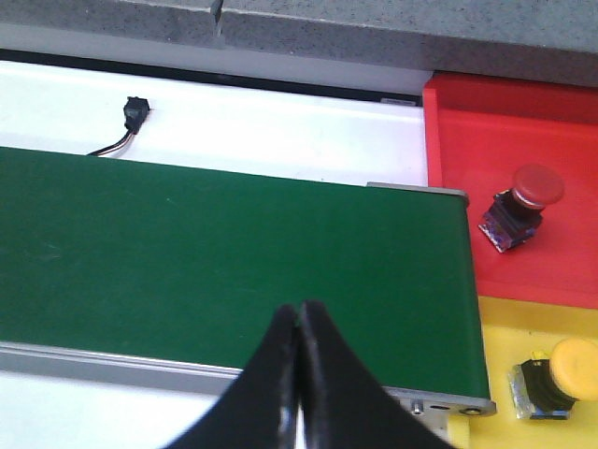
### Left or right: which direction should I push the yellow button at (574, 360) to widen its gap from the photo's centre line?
Right.

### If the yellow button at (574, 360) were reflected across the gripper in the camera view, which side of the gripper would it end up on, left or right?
Left.

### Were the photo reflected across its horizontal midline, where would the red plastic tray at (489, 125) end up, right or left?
Right.

